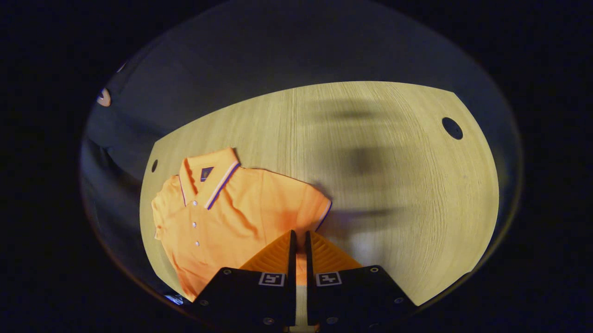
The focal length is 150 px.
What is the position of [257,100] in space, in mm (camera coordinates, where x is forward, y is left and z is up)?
(283, 87, 174)

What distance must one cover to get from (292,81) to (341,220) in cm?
28.9

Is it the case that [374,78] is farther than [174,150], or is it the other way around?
[174,150]

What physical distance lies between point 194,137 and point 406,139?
446mm

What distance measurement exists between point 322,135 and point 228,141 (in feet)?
0.579

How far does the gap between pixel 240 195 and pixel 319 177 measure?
0.383ft

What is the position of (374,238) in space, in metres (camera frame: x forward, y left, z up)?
(0.141, -0.091, -0.091)

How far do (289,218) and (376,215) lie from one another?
10.8 cm

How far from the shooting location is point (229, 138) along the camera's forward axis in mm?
261

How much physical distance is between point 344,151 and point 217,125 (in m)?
0.282

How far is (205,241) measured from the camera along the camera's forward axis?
0.625 ft

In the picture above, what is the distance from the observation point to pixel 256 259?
0.086 meters

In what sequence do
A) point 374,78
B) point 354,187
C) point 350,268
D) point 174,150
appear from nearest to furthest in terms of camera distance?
point 350,268
point 354,187
point 374,78
point 174,150

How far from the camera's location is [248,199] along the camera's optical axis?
7.72 inches

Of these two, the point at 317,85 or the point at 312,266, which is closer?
the point at 312,266

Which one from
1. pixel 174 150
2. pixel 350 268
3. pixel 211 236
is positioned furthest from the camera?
pixel 174 150

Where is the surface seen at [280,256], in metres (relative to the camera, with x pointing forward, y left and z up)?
(0.091, 0.013, -0.072)

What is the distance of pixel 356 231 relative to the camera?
0.151 meters

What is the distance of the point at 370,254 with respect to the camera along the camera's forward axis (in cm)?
13.5

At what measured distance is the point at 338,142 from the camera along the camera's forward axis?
0.197m

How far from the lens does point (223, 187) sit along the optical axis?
217mm

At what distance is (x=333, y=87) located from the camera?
0.240m
